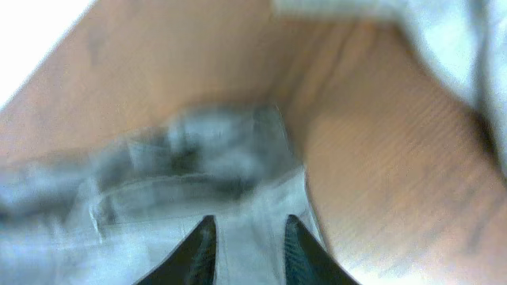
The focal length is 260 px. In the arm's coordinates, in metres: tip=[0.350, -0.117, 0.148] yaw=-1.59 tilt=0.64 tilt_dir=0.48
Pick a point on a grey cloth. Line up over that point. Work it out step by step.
Grey cloth: pixel (101, 213)
Spot straight below the gripper: (307, 198)
Error right in the picture: about -0.255 m
Error up in the picture: about -0.029 m
Picture right, in the arm's axes = (cos(yaw), sin(yaw)) = (cos(-1.59), sin(-1.59)) = (-0.019, -1.000)
Picture up, in the arm's axes = (-sin(yaw), cos(yaw)) = (1.000, -0.019)
Move = error right * picture right + error up * picture up = -0.255 * (-0.019, -1.000) + (-0.029) * (1.000, -0.019) = (-0.024, 0.256) m
Target = tip + move = (0.350, -0.117) + (-0.024, 0.256) = (0.326, 0.139) m
Distance to move = sqrt((-0.024)^2 + 0.256^2) = 0.257 m
Lined up before moving (within 0.02 m)? 0.257 >= 0.02, so no
